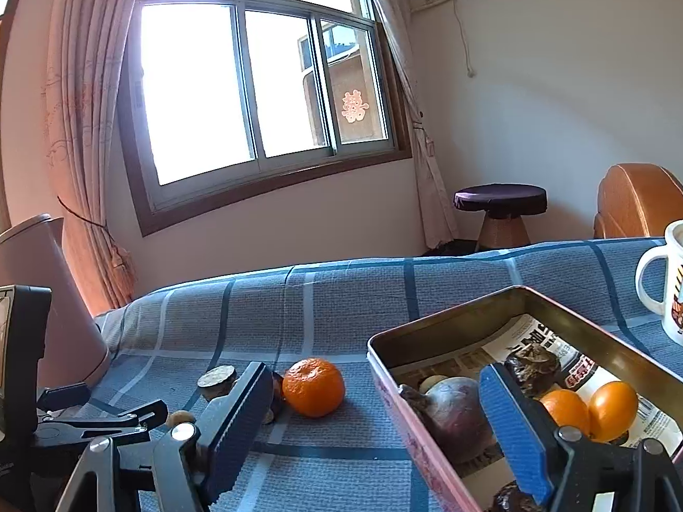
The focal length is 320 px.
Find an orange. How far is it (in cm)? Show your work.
Pixel: (315, 386)
Edges: (291, 365), (336, 410)
Size in the image = √((336 - 291)² + (410 - 365)²) = 64 px
True size ≈ 4.7 cm
Distance = focal length × true size / size in the image = 320 × 4.7 / 64 = 23.5 cm
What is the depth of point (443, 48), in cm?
196.3
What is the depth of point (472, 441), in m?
0.147
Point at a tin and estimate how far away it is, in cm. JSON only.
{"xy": [540, 300], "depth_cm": 24.6}
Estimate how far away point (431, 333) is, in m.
0.253
